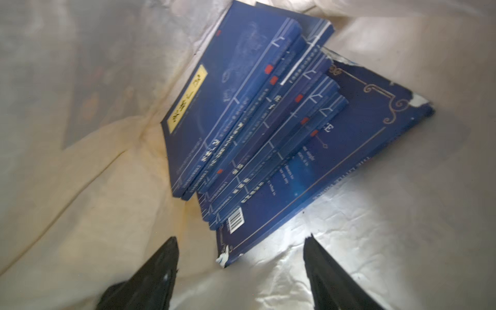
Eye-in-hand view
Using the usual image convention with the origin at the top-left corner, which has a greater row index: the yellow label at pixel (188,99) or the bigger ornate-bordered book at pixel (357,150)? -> the bigger ornate-bordered book
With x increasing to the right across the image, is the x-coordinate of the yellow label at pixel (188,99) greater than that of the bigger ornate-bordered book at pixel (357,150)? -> no
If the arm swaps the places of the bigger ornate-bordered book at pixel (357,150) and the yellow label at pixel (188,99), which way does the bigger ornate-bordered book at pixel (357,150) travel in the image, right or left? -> left
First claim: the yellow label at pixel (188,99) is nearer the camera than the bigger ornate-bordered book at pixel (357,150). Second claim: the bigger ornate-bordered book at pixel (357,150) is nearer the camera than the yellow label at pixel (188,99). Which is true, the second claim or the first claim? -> the second claim
